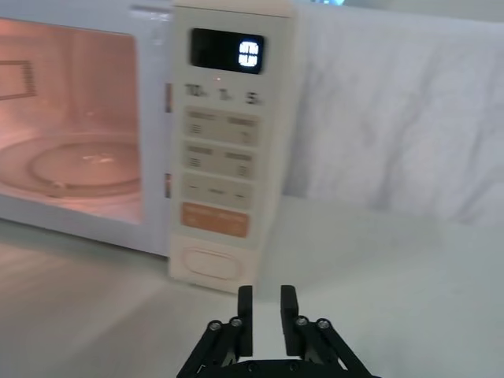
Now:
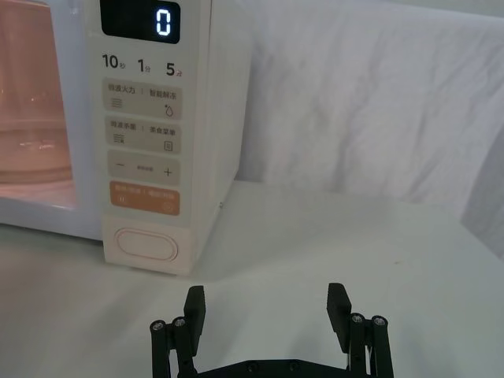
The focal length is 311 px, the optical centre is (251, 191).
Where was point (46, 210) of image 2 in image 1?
[114, 225]
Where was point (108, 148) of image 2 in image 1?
[183, 171]
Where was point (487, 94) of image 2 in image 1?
out of view
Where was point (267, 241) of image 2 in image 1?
[320, 261]
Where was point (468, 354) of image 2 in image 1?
out of view
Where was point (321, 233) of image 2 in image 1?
[373, 254]
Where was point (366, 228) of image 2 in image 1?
[419, 250]
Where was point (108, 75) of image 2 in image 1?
[190, 103]
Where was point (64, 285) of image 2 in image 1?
[131, 299]
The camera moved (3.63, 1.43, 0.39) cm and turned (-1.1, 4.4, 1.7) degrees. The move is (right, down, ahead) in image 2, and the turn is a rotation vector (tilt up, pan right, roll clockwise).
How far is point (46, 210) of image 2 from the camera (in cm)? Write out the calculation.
In image 1: (114, 225)
Lens distortion: small
Without the rotation = (114, 225) rotated by (1.1, -4.4, -1.7) degrees = (86, 225)
Shift in x = 86 - 46 = 40 px
Pixels from centre = 86 - 251 = -165 px
Depth = (focal length * move right - pixels from centre * move ahead) / shift = (311 * 3.63 - (-165) * 0.39) / 40 = (1128.93 - (-64.35)) / 40 = 1193.28 / 40 = 29.8 cm
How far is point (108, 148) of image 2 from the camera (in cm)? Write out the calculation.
In image 1: (183, 171)
Lens distortion: small
Without the rotation = (183, 171) rotated by (1.1, -4.4, -1.7) degrees = (157, 167)
Shift in x = 157 - 108 = 49 px
Pixels from centre = 157 - 251 = -94 px
Depth = (focal length * move right - pixels from centre * move ahead) / shift = (311 * 3.63 - (-94) * 0.39) / 49 = (1128.93 - (-36.66)) / 49 = 1165.59 / 49 = 23.8 cm
